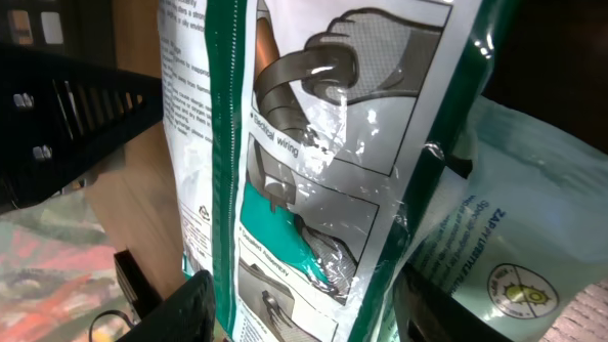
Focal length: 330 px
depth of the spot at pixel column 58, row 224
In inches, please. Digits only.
31.2
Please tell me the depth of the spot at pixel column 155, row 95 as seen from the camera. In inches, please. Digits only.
6.3
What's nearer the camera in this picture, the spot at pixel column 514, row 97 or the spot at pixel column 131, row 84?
spot at pixel column 514, row 97
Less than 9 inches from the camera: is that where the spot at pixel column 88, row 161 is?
yes
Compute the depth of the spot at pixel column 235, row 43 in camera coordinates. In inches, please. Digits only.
3.6
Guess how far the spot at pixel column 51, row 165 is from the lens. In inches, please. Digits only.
5.3
